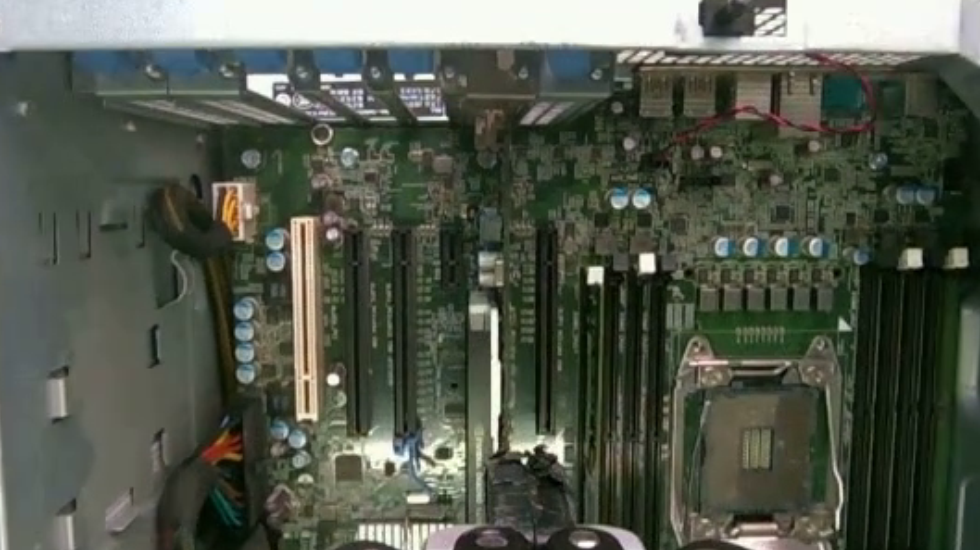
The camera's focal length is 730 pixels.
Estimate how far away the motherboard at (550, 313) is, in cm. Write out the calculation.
True size ~ 31.1 cm
Edge pixels: (236, 305), (947, 324)
Size in pixels = sqrt((947 - 236)**2 + (324 - 305)**2) = 711 px
Distance = focal length * true size / size in pixels = 730 * 31.1 / 711 = 31.9 cm
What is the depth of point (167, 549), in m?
0.253
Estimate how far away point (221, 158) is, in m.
0.308
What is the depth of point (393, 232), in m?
0.311
